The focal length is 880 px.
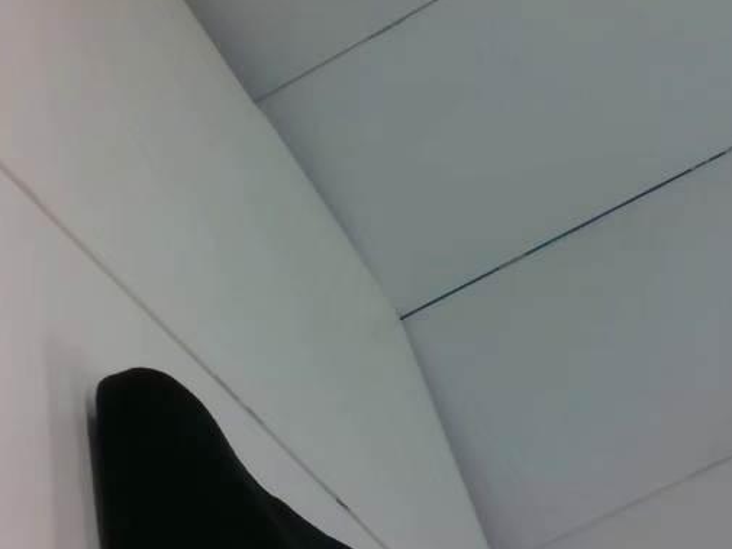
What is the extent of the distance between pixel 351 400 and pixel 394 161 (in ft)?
1.549

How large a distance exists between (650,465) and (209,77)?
61.3 centimetres

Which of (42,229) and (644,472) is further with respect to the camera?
(644,472)

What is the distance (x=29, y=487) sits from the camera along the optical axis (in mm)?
250

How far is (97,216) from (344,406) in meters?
0.307

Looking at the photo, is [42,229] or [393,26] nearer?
[42,229]

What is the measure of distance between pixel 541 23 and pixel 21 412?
0.900 metres

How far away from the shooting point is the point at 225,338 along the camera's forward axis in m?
0.482

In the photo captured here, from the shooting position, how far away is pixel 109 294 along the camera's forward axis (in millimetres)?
366

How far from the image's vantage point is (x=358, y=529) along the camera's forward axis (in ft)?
1.779

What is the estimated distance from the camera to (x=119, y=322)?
0.362 m

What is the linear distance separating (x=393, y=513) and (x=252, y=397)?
0.217m

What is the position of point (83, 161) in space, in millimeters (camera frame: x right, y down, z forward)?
(-133, -53, 421)

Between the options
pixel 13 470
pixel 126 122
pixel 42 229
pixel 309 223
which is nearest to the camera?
pixel 13 470

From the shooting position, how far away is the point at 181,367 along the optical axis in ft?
1.315

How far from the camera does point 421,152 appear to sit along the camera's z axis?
110.2 cm

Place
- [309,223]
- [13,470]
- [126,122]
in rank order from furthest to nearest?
[309,223]
[126,122]
[13,470]

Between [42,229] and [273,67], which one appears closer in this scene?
[42,229]

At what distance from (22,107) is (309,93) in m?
0.666

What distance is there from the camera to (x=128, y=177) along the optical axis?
0.470 metres

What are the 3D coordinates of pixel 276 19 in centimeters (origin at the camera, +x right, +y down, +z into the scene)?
(-9.8, -27.8, 96.9)

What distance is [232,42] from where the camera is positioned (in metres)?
0.972

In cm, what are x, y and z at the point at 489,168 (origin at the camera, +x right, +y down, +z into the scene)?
(15.7, -13.5, 112.3)
